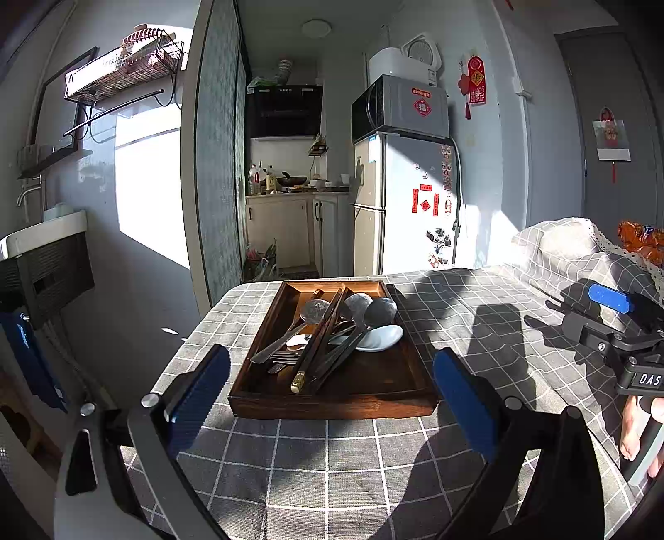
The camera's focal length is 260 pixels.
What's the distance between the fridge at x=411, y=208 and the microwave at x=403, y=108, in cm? 41.9cm
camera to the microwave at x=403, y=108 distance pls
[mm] 828mm
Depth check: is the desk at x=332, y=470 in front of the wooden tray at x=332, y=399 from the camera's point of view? yes
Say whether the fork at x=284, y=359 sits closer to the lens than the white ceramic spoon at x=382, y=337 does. yes
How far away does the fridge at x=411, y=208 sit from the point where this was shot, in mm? 974mm
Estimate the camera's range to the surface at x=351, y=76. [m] 1.899m
